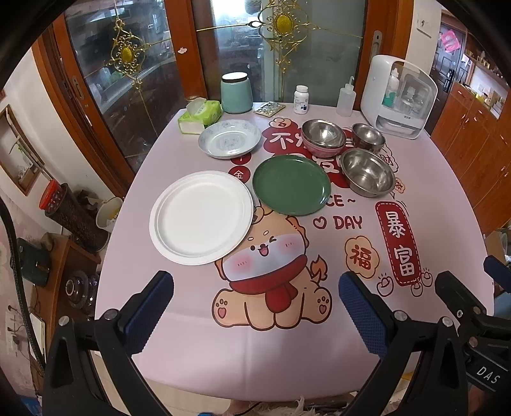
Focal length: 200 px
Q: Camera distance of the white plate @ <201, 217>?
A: Close to 411 millimeters.
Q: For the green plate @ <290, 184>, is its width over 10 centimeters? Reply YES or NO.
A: YES
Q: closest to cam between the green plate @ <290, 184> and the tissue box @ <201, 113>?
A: The green plate is the nearer one.
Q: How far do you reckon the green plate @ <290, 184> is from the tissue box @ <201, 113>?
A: I'd say 371 millimeters.
